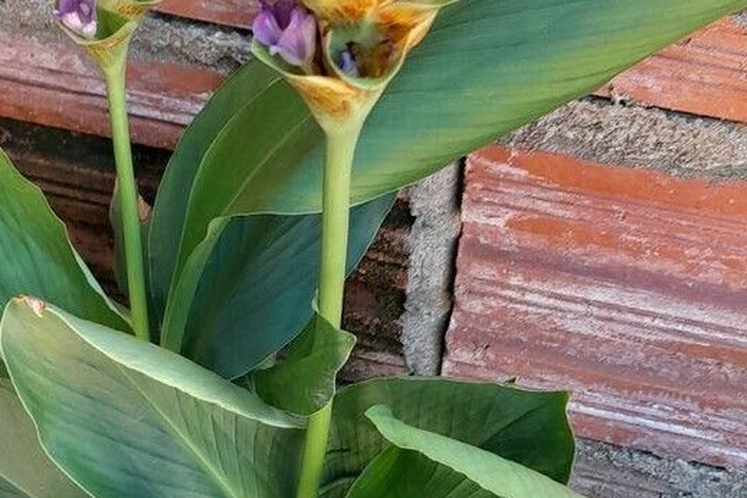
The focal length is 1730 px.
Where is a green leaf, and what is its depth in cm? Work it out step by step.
Location: (239, 256)
Opposite edges: (231, 81), (245, 372)
Size in the image = √((245 − 231)² + (372 − 81)²) = 291 px
Physical size ≈ 16.5 cm
Distance = focal length × physical size / size in the image = 1730 × 16.5 / 291 = 98.1 cm
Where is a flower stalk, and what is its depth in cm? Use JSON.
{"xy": [318, 423], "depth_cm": 87.0}
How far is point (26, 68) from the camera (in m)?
1.080
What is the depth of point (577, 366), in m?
1.108
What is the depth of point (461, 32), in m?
0.828
